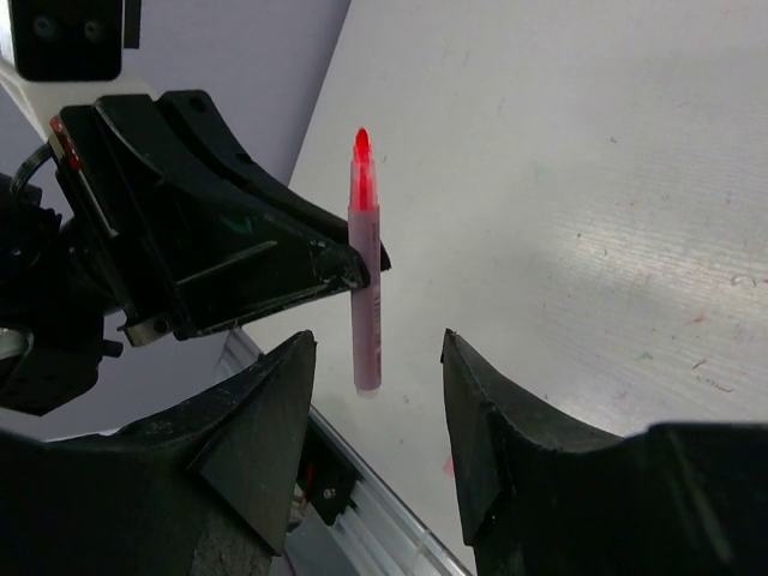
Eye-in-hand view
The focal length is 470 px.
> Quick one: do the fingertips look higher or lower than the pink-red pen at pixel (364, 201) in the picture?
Lower
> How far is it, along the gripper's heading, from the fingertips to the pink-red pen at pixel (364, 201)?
Approximately 1.6in
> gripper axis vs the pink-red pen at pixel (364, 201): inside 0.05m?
Yes
